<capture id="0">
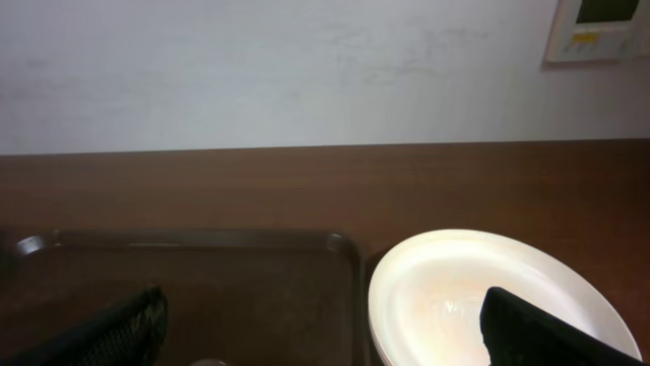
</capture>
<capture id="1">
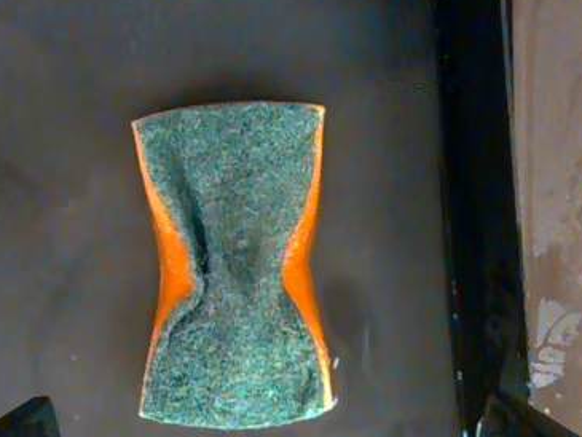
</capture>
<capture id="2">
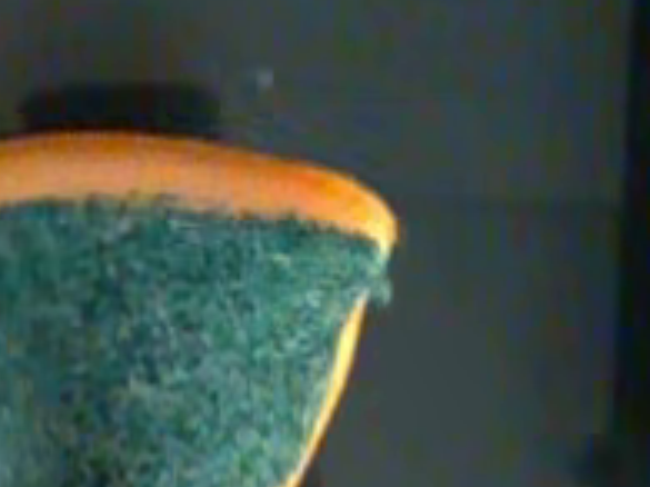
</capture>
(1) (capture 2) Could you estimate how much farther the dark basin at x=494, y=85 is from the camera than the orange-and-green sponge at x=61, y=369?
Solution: 0.046 meters
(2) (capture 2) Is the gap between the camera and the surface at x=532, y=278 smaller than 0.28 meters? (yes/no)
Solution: yes
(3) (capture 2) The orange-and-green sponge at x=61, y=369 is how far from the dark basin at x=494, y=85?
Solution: 0.067 meters
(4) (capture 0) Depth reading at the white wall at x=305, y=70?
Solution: 0.566 meters
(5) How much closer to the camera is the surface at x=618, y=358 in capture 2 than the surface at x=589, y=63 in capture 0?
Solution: 0.393 meters
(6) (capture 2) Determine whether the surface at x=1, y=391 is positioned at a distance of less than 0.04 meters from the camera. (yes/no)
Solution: no
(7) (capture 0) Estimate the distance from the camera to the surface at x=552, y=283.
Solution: 0.292 meters
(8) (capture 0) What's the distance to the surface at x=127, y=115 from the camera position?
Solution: 0.621 meters
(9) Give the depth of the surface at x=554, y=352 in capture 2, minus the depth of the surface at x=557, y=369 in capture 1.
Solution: -0.037 meters
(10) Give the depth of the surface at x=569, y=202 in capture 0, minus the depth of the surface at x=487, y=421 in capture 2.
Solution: 0.292 meters
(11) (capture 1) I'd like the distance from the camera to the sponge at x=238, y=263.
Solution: 0.141 meters
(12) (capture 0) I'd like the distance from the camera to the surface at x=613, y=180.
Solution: 0.471 meters
